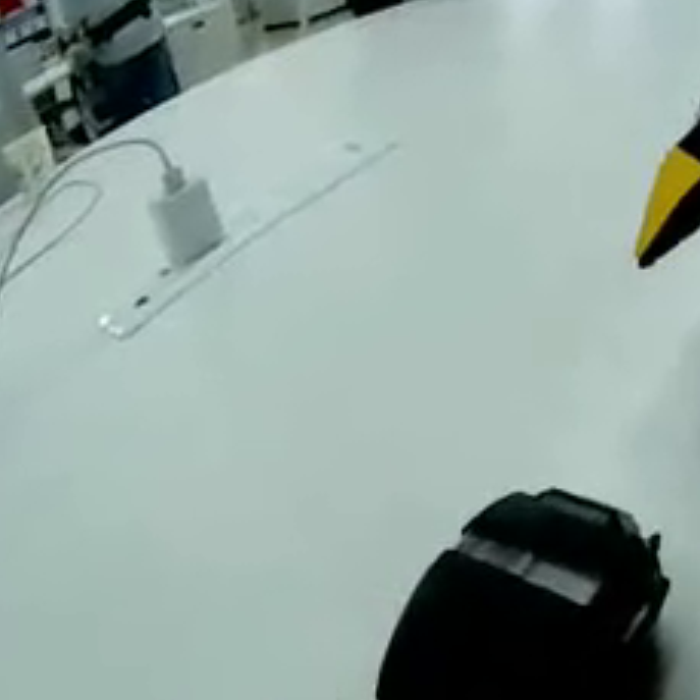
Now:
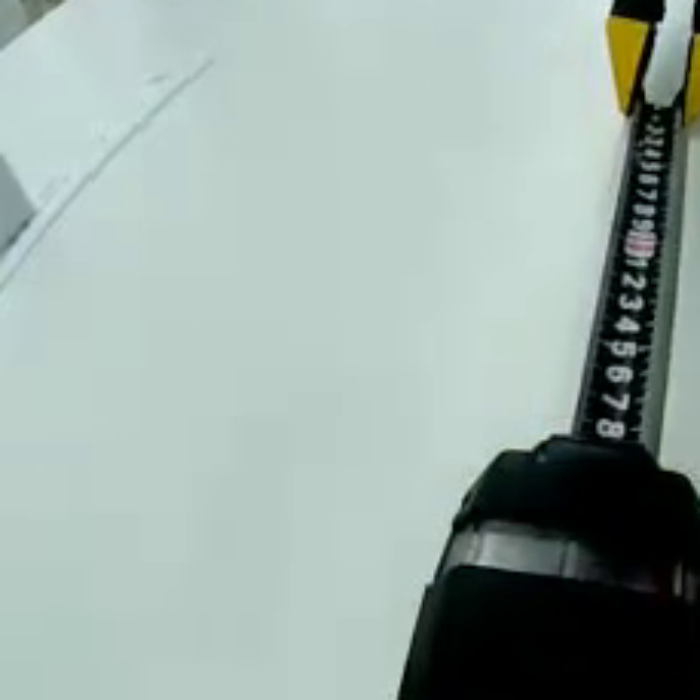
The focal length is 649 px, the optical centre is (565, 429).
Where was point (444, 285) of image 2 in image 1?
[554, 381]
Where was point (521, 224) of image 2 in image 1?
[631, 343]
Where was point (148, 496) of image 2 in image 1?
[271, 488]
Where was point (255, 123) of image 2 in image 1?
[431, 209]
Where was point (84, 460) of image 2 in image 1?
[225, 447]
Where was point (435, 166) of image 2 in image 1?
[573, 280]
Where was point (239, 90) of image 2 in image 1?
[424, 175]
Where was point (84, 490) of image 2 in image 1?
[218, 470]
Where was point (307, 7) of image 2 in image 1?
[497, 110]
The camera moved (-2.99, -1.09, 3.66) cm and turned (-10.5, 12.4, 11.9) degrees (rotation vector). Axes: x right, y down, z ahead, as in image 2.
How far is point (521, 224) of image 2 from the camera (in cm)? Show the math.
Match in image 1: (631, 343)
Lens distortion: too large to triangulate
Depth ≈ 25.5 cm
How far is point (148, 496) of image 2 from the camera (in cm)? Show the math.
Match in image 1: (271, 488)
Lens distortion: too large to triangulate
Depth ≈ 18.9 cm
